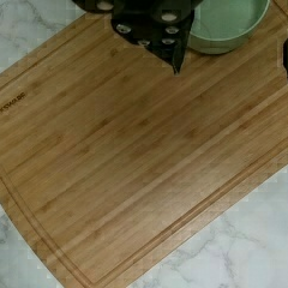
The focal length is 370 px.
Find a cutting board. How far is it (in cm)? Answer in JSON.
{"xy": [143, 162], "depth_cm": 43.5}
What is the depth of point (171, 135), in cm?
43.9
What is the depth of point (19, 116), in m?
0.45
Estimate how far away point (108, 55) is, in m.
0.46
